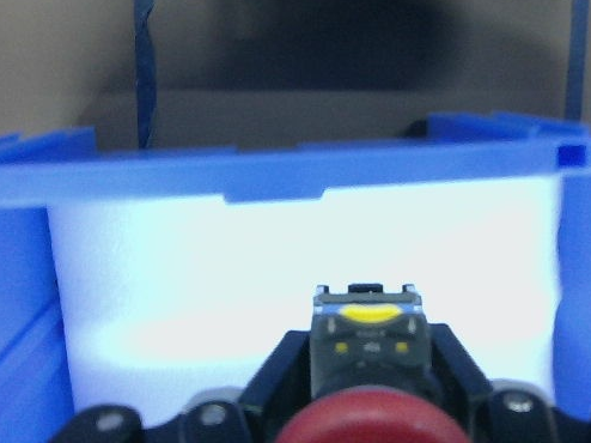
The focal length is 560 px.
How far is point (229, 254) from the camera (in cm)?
28.2
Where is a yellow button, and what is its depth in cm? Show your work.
Position in the image: (357, 311)
Edge pixels: (340, 313), (400, 313)
Apparent span = 400 - 340 = 60 px
Actual span ~ 1.6 cm
Depth = focal length * actual span / apparent span = 560 * 1.6 / 60 = 14.9 cm
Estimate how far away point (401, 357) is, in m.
0.134
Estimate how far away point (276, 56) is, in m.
0.295
